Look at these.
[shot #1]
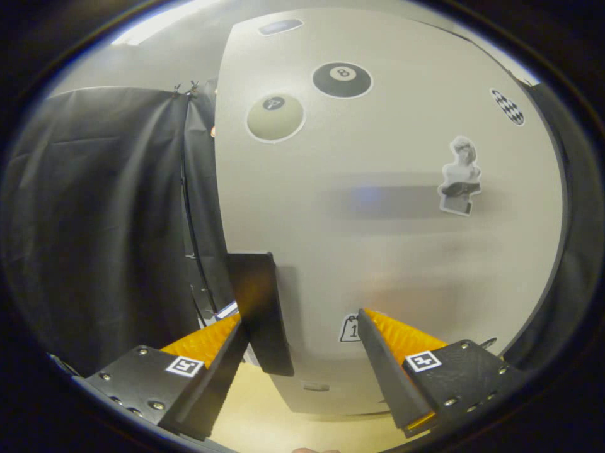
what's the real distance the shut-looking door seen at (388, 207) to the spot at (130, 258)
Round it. 29 inches.
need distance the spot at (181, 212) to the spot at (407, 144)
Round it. 29 inches.
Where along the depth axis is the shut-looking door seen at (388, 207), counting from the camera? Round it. 4 inches.
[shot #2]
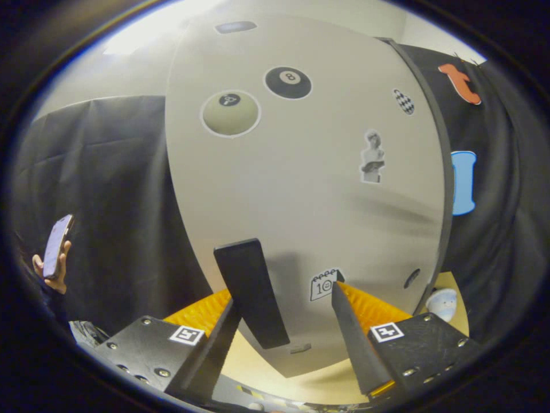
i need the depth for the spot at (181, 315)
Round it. 3 inches.
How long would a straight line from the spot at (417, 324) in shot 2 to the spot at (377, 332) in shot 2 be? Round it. 1 inch.
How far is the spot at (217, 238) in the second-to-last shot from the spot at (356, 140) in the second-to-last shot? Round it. 26 inches.
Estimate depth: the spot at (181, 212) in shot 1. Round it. 26 inches.
